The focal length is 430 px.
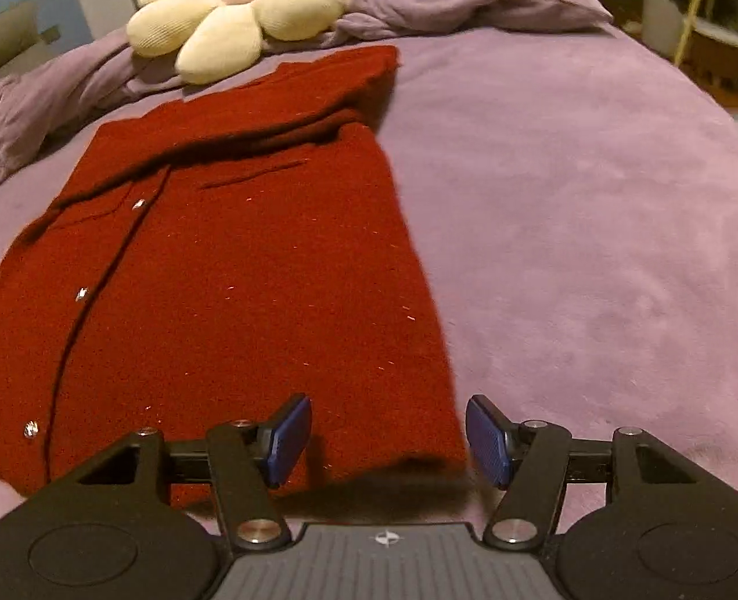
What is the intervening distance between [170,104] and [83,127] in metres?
0.42

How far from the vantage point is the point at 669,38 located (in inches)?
56.30

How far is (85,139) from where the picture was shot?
0.68 metres

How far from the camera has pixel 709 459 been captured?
13.3 cm

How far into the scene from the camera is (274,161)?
34.5 centimetres

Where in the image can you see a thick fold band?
(264, 123)

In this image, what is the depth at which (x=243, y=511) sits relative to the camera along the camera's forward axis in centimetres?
6.2

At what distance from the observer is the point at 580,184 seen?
0.826ft

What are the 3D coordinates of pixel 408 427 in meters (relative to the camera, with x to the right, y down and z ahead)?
(0.014, 0.047, 0.154)

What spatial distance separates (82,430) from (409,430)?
0.19 metres

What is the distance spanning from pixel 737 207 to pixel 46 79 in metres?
1.12

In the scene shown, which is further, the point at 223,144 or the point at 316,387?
the point at 223,144

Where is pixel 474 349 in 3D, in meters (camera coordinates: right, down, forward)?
(0.046, 0.022, 0.185)

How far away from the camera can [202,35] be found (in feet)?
2.09

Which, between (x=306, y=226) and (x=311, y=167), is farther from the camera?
(x=311, y=167)

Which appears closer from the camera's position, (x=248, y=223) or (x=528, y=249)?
(x=528, y=249)

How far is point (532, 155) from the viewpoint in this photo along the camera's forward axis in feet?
0.94

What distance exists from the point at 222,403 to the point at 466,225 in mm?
166
